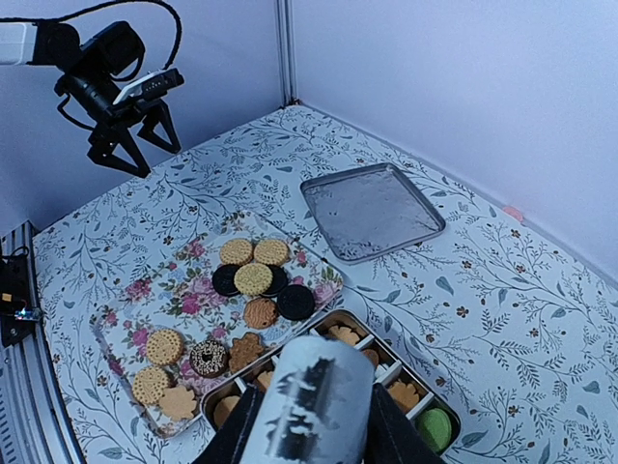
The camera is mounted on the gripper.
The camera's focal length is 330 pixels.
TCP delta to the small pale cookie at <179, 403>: 139 mm to the left / 204 mm down / 129 mm forward.
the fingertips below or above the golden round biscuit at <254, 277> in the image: Below.
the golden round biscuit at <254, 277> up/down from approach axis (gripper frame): 136 mm down.
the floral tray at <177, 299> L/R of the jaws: Left.
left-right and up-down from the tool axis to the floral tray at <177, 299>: 176 mm to the left / 167 mm down.
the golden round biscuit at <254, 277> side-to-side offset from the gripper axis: 69 mm to the left.
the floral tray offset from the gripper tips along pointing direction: 267 mm.
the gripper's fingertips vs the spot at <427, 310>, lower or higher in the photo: Lower.
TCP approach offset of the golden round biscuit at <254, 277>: 276 mm.
